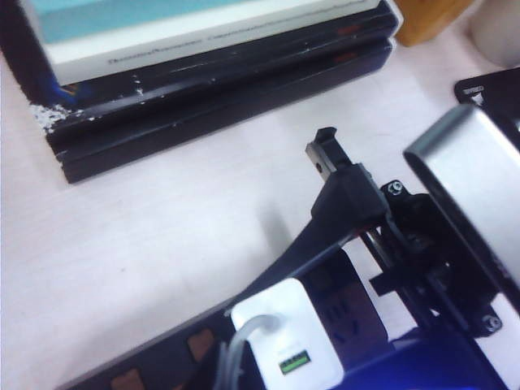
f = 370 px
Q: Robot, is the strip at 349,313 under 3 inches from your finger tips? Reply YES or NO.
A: NO
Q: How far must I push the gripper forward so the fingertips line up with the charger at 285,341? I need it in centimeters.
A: 3.6
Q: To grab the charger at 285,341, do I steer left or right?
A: right
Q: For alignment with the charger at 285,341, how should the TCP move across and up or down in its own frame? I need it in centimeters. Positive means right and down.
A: (1.6, 4.3)
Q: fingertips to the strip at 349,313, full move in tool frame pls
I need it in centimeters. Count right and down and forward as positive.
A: (6.2, 10.3, 10.8)
